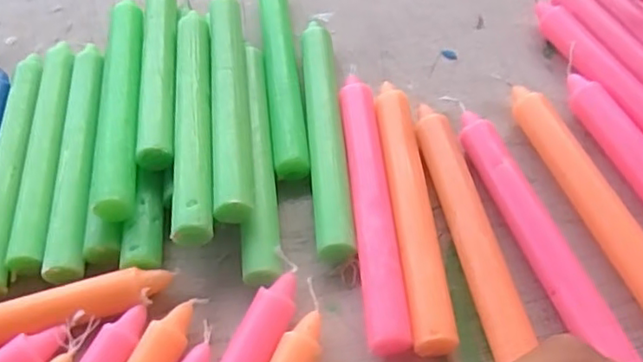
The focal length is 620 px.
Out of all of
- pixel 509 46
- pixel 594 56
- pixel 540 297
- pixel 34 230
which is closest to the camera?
pixel 540 297

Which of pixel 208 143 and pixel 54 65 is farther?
pixel 54 65

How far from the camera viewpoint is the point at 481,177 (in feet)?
1.037

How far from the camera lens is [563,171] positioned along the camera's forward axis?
1.029 ft

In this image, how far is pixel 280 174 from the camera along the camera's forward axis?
0.332 metres

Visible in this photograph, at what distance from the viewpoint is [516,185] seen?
306 millimetres

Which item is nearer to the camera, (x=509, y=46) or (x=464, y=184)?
(x=464, y=184)

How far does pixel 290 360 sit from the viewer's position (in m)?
0.260

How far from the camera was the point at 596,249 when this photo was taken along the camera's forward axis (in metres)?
0.292

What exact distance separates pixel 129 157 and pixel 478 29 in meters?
0.232

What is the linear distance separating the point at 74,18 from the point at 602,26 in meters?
0.352

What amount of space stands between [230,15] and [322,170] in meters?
0.124

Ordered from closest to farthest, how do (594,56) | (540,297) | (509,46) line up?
(540,297) < (594,56) < (509,46)

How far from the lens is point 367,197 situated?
1.014 feet

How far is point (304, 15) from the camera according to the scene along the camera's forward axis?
41.6cm

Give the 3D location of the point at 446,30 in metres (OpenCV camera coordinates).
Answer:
(0.081, -0.097, 0.400)

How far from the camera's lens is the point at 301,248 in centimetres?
31.3

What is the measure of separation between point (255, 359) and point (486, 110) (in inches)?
7.59

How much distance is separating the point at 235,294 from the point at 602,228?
0.586 feet

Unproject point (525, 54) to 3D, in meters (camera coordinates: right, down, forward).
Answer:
(0.125, -0.078, 0.381)

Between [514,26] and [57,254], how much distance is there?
30.0cm

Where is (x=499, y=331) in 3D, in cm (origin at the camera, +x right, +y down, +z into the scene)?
(7.5, 6.4, 26.3)
